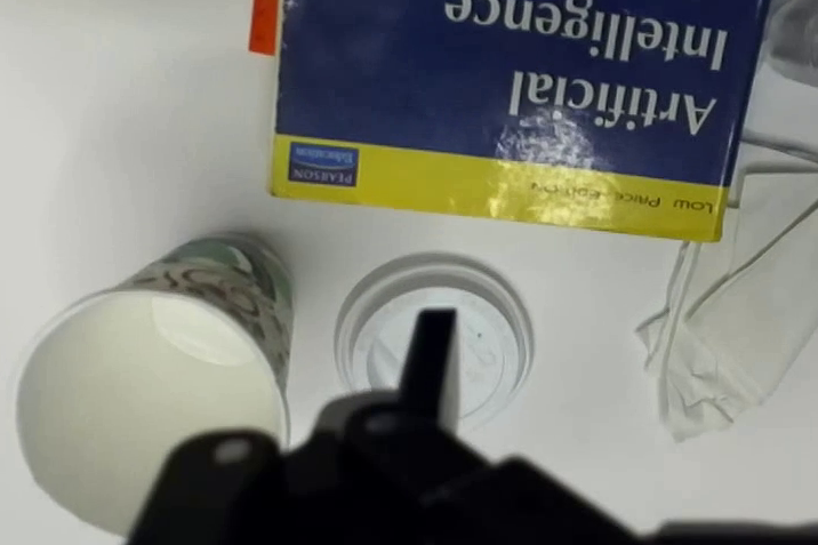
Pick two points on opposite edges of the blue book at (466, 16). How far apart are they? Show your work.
Actual span ≈ 17.8 cm
Opposite edges: (285, 4), (760, 37)
Span in the image = sqrt((760 - 285)^2 + (37 - 4)^2) = 476 px
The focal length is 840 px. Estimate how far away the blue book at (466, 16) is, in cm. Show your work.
Distance = focal length * actual span / span in the image = 840 * 17.8 / 476 = 31.4 cm
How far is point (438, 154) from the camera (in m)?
0.319
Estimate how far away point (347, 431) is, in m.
0.113
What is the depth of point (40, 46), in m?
0.332
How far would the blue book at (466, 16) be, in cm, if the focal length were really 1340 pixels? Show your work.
Distance = focal length * actual span / span in the image = 1340 * 17.8 / 476 = 50.1 cm
